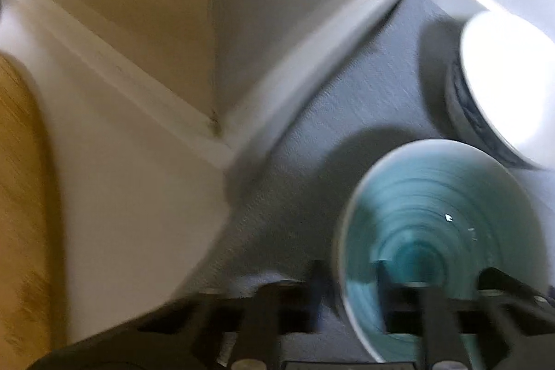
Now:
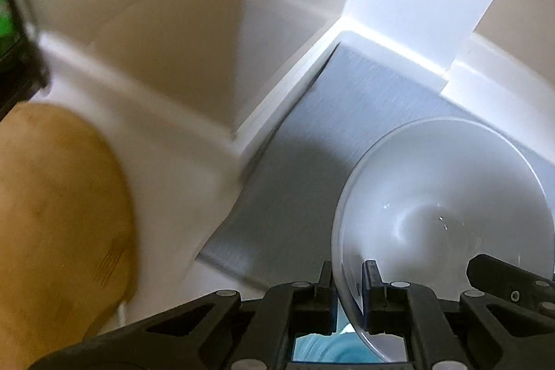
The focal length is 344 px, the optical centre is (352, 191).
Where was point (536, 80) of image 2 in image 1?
out of view
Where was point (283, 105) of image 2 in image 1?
[317, 72]
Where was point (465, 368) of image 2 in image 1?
on the gripper
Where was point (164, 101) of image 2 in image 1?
[100, 51]
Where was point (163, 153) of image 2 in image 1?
[108, 137]
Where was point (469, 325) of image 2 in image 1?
on the gripper
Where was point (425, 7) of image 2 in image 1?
out of view
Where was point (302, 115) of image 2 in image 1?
[346, 90]
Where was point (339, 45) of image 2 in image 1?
out of view
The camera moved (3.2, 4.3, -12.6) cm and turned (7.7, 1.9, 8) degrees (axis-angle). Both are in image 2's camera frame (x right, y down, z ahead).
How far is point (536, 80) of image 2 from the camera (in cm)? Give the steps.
Match in image 1: out of view, so can't triangulate
Estimated depth ~ 46.1 cm
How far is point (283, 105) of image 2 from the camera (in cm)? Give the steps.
Match in image 1: (317, 72)
Lens distortion: small
With the camera's turn undone = (317, 72) rotated by (-7.7, -1.9, -8) degrees = (294, 128)
Disparity in y = 128 - 105 = 23 px
Pixels from centre = 128 - 191 = -63 px
Depth = (focal length * move down - pixels from centre * move ahead) / disparity = (344 * 4.3 - (-63) * (-12.6)) / 23 = (1479.2 - 793.8) / 23 = 685.4 / 23 = 29.8 cm
